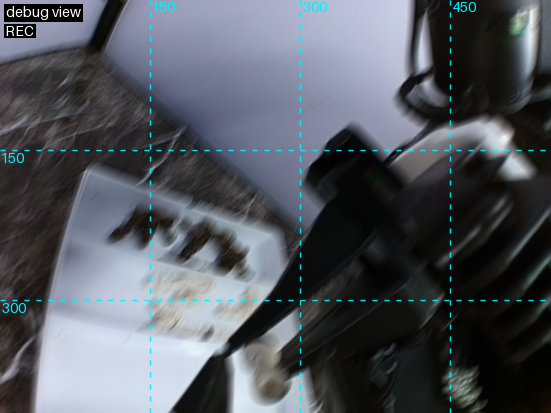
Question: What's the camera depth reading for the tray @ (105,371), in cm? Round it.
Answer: 21 centimetres.

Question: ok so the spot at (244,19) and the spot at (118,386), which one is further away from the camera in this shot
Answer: The spot at (244,19).

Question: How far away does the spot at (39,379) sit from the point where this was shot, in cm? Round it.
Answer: 14 centimetres.

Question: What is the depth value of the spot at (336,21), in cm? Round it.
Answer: 41 centimetres.

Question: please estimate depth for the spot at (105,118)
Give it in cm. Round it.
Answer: 39 centimetres.

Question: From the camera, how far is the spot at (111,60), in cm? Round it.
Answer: 54 centimetres.

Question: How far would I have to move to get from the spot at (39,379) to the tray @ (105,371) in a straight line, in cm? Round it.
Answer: 7 centimetres.

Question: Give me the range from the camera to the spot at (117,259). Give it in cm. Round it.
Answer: 28 centimetres.

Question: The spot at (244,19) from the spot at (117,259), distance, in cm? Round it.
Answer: 43 centimetres.

